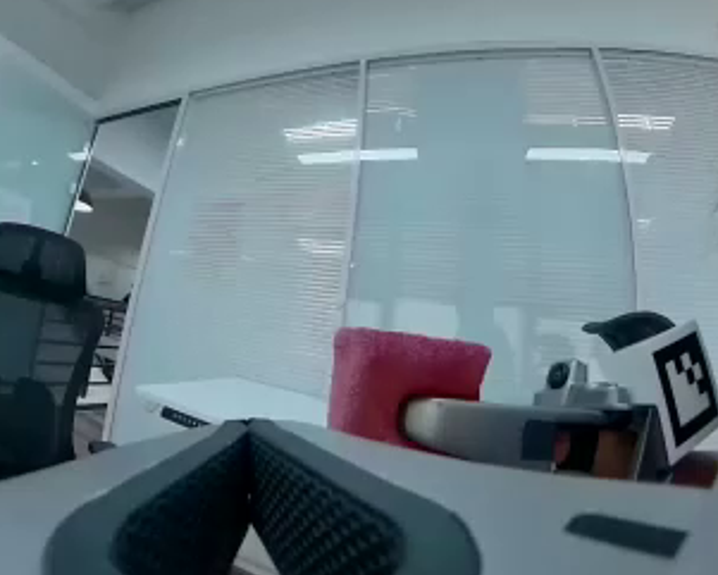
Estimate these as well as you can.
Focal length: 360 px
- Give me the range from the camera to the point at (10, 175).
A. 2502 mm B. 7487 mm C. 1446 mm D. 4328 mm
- C
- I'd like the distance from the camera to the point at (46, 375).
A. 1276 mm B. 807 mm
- B
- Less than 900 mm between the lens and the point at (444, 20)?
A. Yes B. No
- B
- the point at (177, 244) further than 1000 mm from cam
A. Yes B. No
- A
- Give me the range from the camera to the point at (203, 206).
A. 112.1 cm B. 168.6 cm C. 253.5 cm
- B
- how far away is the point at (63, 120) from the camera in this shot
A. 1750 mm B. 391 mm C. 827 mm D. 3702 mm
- A
